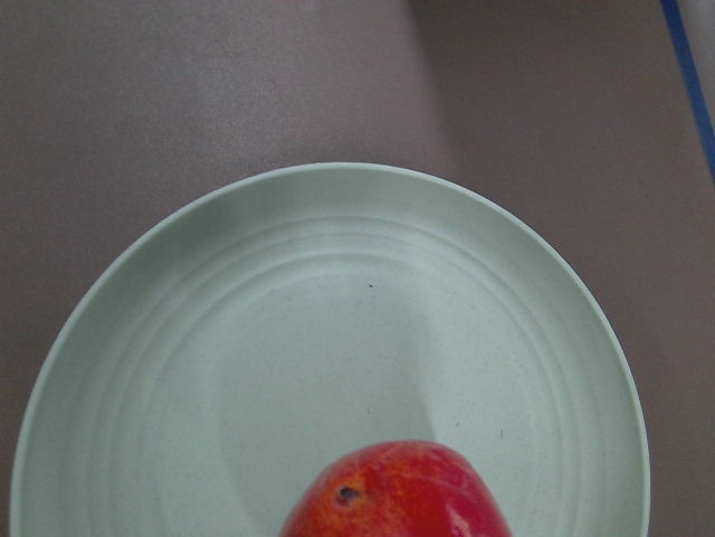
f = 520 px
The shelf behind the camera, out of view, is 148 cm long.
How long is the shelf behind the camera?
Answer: 148 cm
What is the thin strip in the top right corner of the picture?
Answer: a blue stripe
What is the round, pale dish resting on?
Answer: a brown surface
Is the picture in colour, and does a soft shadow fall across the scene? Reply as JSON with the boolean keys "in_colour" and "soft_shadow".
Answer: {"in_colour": true, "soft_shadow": true}
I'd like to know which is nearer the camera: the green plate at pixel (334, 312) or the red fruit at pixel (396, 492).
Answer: the red fruit
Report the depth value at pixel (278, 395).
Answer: 20.4 cm
